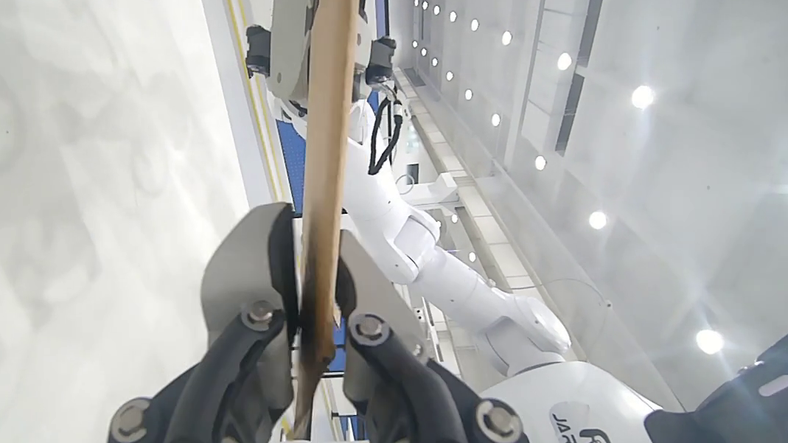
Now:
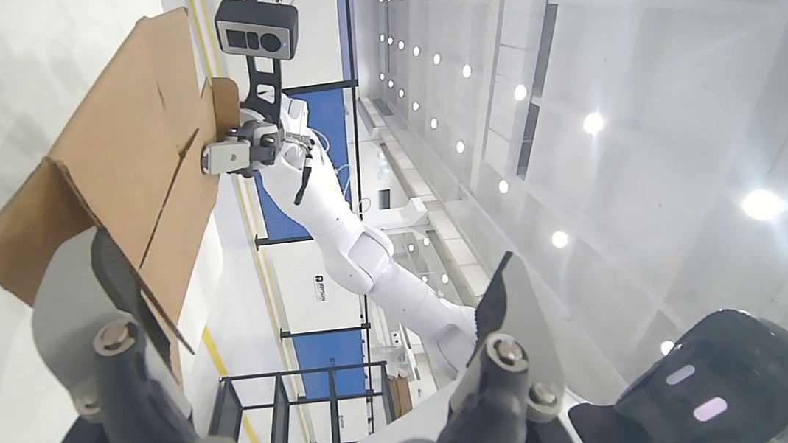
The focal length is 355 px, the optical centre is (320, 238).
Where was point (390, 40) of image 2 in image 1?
[424, 5]
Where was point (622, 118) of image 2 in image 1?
[673, 92]
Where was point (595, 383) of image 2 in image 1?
[626, 370]
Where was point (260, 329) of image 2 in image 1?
hidden
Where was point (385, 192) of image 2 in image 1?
[414, 167]
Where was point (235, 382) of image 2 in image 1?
hidden
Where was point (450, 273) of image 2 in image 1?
[478, 251]
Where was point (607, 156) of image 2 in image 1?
[655, 133]
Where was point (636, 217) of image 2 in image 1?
[683, 199]
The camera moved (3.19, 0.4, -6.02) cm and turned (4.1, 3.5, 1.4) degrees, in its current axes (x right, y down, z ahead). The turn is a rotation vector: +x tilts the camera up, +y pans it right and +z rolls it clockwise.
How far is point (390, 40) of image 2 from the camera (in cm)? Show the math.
In image 1: (424, 5)
Lens distortion: small
Without the rotation = (424, 5) rotated by (-4.1, -3.5, -1.4) degrees = (392, 41)
Disparity in x = 392 - 390 = 2 px, too small to triangulate
Depth ≈ 650.1 cm
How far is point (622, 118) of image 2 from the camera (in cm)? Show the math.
In image 1: (673, 92)
Lens distortion: too large to triangulate
Depth ≈ 328.1 cm
